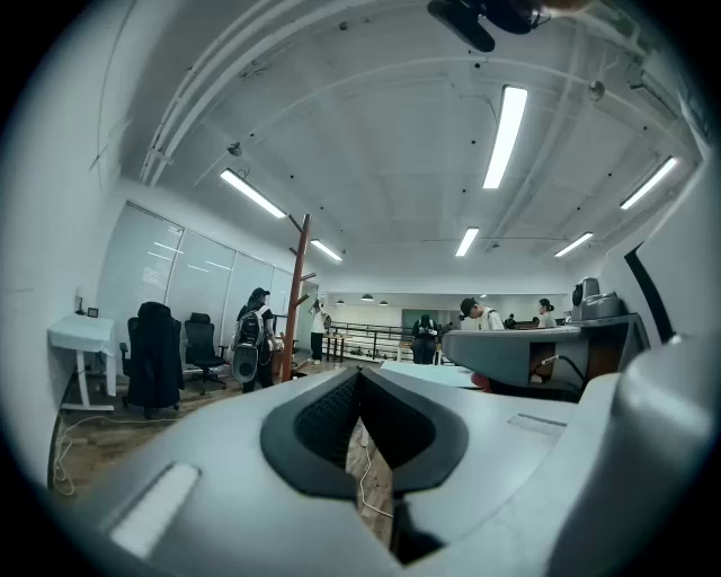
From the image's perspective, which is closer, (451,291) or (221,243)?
(221,243)

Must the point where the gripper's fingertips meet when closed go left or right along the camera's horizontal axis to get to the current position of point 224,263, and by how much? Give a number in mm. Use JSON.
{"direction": "left", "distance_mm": 2664}

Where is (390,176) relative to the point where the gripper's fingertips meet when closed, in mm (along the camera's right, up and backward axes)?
(537, 2064, -2671)

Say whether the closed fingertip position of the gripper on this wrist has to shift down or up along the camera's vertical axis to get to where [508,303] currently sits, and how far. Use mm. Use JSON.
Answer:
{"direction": "down", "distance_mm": 686}

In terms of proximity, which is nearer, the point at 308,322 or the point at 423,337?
the point at 423,337

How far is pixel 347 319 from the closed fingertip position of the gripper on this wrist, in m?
6.30

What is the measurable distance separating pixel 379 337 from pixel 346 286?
205.0 cm

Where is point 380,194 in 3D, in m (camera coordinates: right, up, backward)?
(0.408, 1.903, -3.270)

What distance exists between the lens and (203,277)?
94.20 inches

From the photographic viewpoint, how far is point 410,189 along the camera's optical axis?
3.03 metres

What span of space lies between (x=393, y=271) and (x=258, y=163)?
451.8 cm

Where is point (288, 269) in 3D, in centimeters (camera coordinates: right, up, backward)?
(-199.9, 44.9, -453.4)

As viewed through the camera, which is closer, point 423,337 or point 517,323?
point 423,337

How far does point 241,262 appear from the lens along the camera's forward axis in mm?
3172

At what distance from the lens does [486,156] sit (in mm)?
1932

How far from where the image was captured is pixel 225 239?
9.095ft

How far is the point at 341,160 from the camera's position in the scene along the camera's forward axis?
8.223ft

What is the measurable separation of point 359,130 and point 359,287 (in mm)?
4385

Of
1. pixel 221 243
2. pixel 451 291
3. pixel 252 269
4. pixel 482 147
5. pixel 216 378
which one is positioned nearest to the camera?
pixel 482 147

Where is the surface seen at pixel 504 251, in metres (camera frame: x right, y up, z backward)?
(4.505, 1.072, -4.364)

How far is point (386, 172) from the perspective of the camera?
106.42 inches

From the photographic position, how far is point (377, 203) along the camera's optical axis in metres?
3.55

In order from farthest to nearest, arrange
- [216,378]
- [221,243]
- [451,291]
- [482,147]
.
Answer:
[451,291], [221,243], [216,378], [482,147]

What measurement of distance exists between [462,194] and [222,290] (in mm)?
5080

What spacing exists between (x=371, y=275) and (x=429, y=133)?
4.25 meters

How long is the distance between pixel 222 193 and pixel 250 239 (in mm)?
1141

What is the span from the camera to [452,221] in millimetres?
3741
